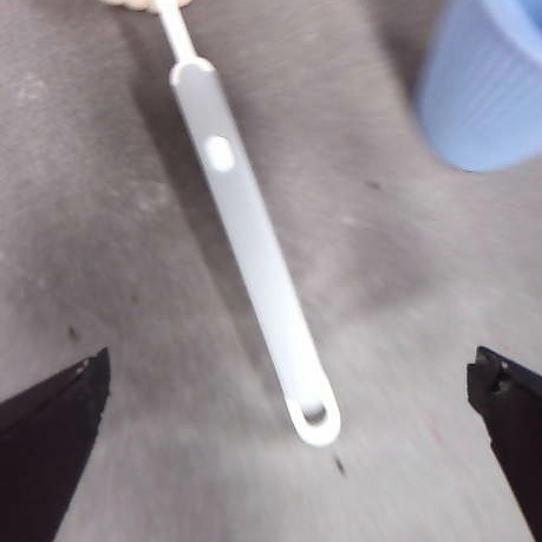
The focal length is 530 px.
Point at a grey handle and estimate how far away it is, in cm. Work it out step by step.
Location: (248, 247)
Edges: (188, 60), (326, 443)
Size in pixels = √((326 - 188)² + (443 - 60)²) = 407 px
True size ≈ 17.2 cm
Distance = focal length × true size / size in pixels = 530 × 17.2 / 407 = 22.4 cm
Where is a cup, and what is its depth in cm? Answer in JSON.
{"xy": [531, 71], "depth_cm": 15.2}
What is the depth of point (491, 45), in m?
0.158
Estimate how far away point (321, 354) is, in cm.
23.1
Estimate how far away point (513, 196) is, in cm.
24.9
